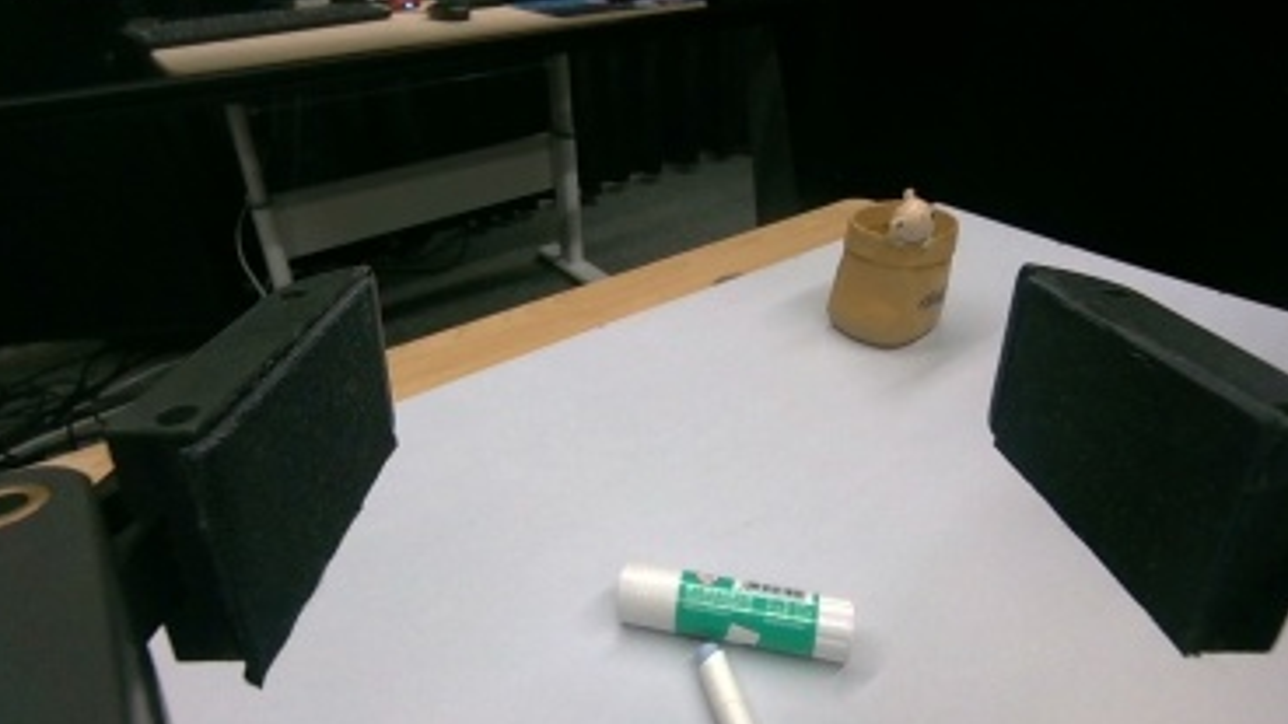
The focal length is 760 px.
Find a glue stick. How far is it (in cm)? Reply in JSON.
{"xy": [785, 620], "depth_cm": 30.4}
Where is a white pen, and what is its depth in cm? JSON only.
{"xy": [719, 687], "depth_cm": 29.4}
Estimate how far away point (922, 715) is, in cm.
28.9
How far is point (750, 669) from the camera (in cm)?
30.9
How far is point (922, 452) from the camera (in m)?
0.423
